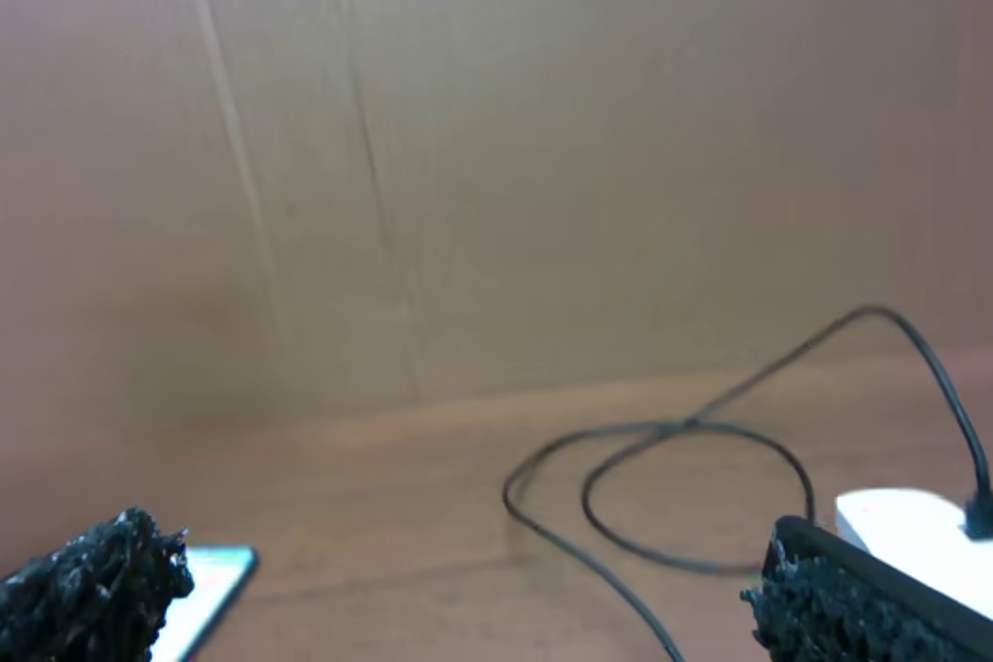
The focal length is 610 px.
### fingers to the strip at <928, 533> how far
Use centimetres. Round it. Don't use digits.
thirty-one centimetres

